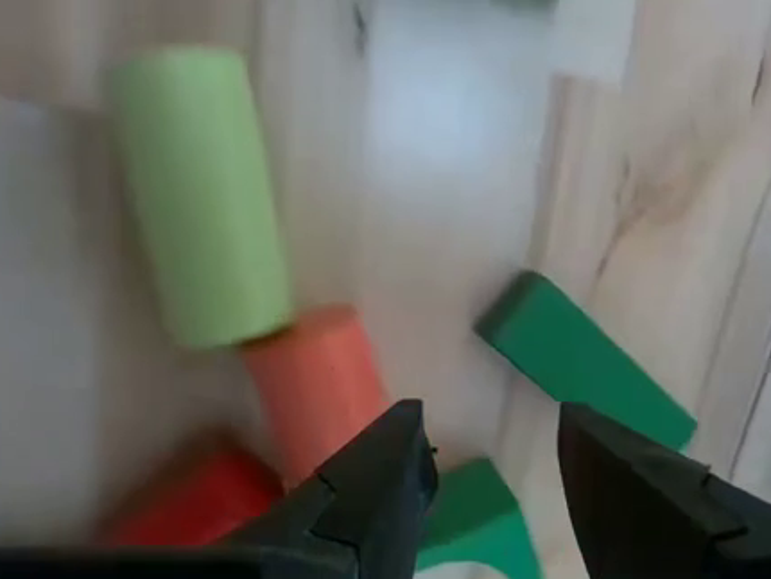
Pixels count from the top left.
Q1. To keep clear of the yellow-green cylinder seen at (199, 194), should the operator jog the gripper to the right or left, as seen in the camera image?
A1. right

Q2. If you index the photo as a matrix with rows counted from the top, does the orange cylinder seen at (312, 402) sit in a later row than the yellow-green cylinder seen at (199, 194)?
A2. yes

